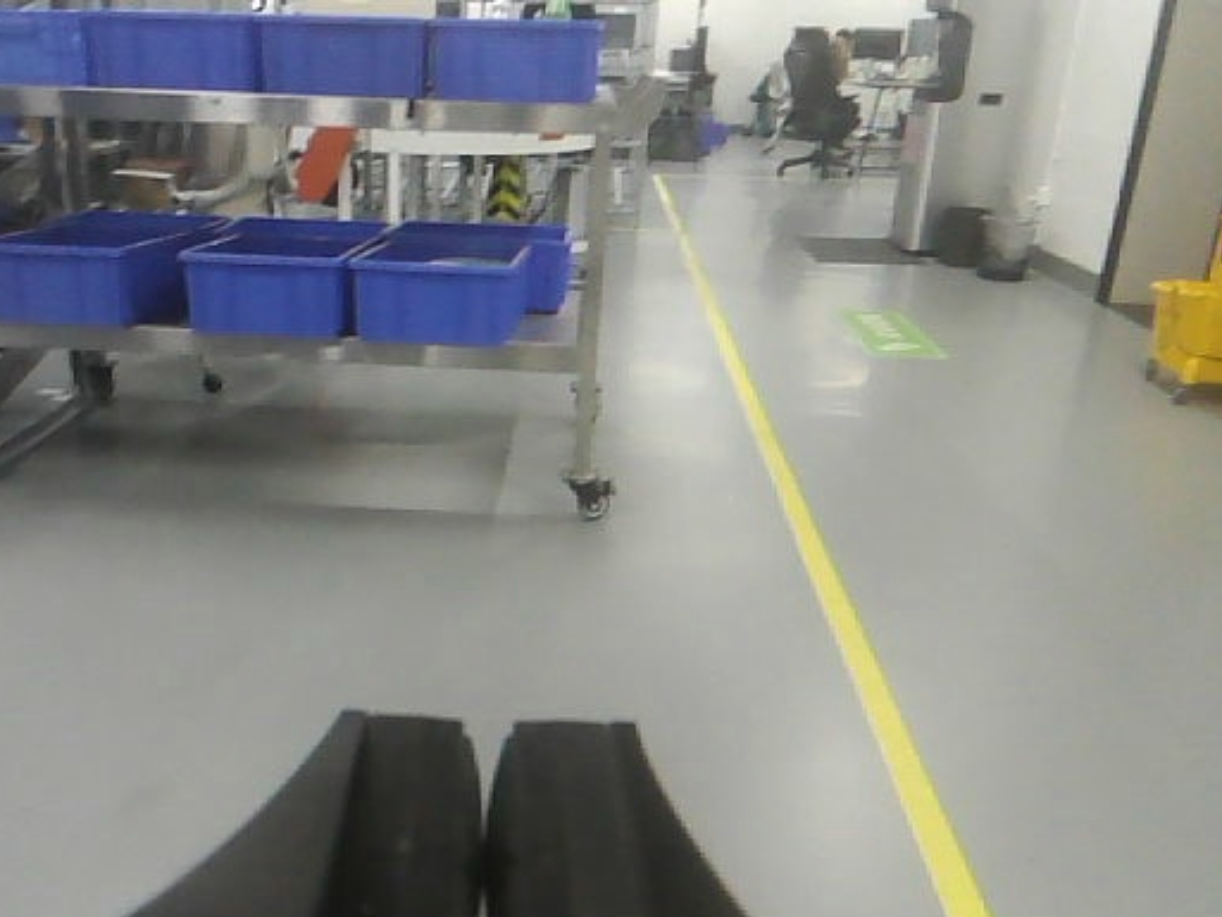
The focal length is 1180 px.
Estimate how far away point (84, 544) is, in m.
2.50
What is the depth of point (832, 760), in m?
1.84
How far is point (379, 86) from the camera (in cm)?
252.8
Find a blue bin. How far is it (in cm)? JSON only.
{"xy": [499, 60], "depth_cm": 243.6}
